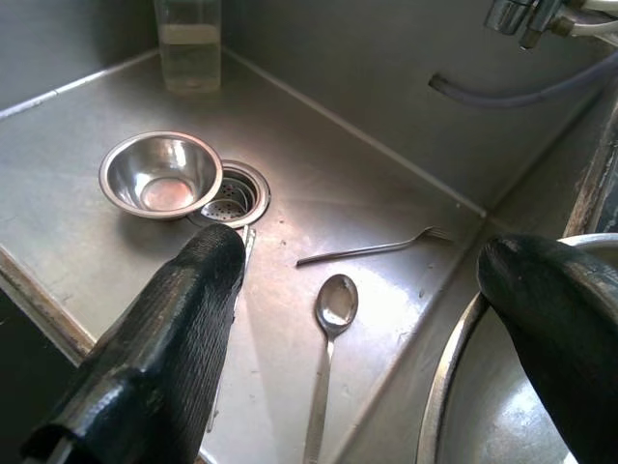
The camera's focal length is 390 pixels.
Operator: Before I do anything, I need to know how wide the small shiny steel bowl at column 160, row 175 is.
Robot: 12.1cm
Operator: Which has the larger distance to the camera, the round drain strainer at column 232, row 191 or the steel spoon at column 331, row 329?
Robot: the round drain strainer
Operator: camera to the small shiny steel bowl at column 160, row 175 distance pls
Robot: 43.9cm
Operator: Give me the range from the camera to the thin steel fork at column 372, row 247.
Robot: 43.6cm
